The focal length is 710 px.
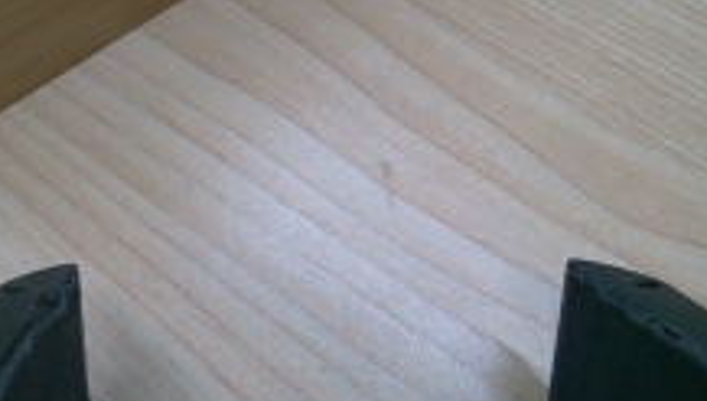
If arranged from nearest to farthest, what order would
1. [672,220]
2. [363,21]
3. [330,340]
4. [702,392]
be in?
[702,392]
[330,340]
[672,220]
[363,21]

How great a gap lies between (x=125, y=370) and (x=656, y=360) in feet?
0.23

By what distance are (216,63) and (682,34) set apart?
9.4cm

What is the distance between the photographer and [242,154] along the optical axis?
12.7 centimetres

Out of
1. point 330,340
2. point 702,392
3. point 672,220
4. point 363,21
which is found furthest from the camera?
point 363,21

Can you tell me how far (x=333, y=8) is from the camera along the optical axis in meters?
0.15

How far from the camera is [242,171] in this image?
0.12 meters

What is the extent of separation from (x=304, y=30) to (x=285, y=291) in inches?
2.35

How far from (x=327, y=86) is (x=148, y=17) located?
0.04 m

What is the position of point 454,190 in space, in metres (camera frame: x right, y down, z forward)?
(0.017, -0.001, 0.127)

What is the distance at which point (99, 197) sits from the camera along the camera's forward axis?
11.8 cm

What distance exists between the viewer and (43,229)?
113mm

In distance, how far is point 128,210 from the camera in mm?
117

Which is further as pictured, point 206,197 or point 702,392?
point 206,197

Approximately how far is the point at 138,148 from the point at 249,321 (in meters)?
0.04

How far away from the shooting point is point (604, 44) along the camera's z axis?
15.2 cm

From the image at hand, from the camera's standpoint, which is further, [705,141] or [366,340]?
[705,141]

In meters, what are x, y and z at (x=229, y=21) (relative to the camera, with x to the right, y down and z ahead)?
(-0.026, -0.037, 0.146)

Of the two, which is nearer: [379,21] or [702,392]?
[702,392]

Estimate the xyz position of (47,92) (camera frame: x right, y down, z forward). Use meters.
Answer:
(-0.058, -0.021, 0.130)

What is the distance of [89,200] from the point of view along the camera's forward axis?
117mm

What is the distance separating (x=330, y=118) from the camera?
0.13 meters

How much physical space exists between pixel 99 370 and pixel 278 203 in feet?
0.13
